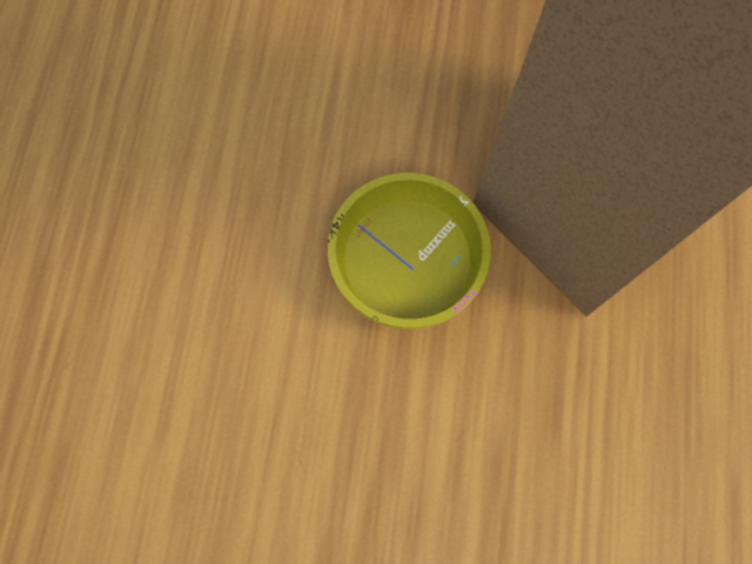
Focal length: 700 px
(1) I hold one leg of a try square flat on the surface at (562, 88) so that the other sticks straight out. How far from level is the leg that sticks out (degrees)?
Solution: 0°
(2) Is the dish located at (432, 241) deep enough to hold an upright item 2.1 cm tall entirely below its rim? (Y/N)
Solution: N
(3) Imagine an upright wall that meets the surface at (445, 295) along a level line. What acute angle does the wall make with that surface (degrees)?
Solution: 90°
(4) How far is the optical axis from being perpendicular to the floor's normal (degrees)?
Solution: 74°
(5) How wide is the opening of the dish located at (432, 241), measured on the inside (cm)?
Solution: 5.6 cm
